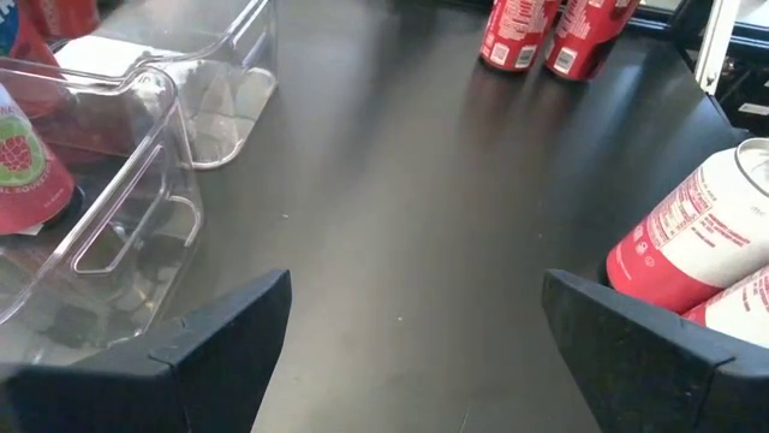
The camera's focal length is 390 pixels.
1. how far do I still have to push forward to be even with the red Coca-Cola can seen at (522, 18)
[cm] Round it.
34 centimetres
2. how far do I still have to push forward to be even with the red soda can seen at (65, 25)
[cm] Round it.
26 centimetres
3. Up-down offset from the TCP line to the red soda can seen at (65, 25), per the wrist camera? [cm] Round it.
10 centimetres up
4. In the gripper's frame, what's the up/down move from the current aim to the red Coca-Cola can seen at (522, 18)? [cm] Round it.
11 centimetres up
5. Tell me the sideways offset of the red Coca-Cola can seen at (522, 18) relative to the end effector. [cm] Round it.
12 centimetres to the right
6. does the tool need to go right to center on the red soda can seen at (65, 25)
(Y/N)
N
